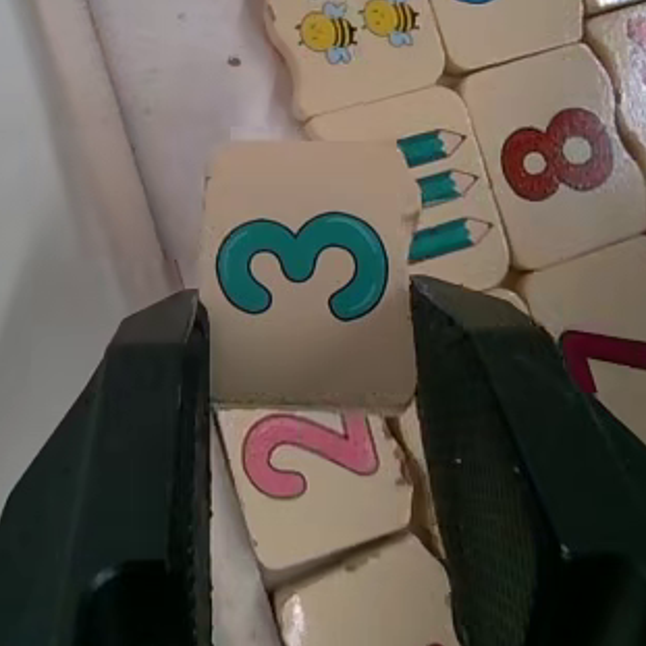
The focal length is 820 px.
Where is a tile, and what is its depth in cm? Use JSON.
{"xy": [570, 190], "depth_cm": 14.1}
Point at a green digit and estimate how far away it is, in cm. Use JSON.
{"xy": [298, 252], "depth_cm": 9.9}
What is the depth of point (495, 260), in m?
0.138
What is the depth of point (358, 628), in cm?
12.9
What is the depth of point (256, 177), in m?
0.103
